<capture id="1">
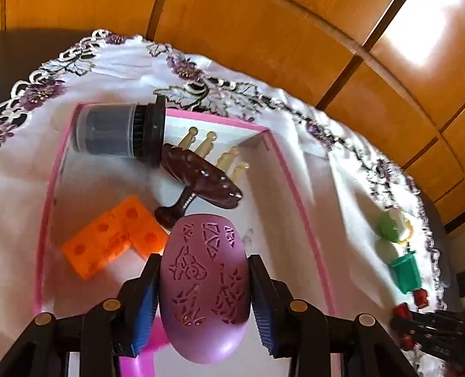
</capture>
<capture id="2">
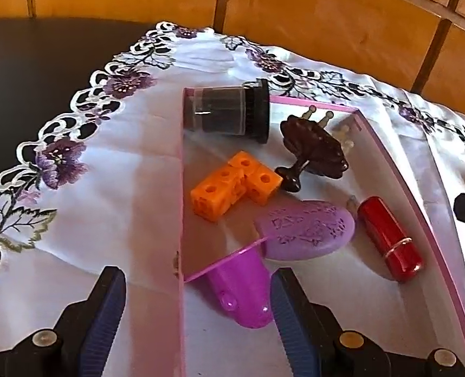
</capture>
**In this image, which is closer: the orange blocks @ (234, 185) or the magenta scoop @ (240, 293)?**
the magenta scoop

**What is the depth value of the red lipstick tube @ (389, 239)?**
roughly 227 millimetres

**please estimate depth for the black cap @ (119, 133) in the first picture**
roughly 147 millimetres

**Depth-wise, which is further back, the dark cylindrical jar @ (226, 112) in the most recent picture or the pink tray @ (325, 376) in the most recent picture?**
the dark cylindrical jar

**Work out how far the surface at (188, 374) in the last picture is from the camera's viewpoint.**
roughly 160 millimetres

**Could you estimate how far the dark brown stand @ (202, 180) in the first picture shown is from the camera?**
roughly 141 millimetres

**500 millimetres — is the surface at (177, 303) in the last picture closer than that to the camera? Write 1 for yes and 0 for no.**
1

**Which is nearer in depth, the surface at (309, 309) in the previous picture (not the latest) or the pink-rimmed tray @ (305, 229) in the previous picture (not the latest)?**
the surface at (309, 309) in the previous picture (not the latest)

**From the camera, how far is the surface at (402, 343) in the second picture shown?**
roughly 191 millimetres

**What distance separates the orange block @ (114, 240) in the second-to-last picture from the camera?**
roughly 124 millimetres

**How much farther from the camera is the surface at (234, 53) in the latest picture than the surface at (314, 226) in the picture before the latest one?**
197 millimetres

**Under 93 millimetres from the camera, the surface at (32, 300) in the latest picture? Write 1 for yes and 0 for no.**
0

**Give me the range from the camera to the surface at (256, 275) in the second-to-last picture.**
roughly 97 millimetres

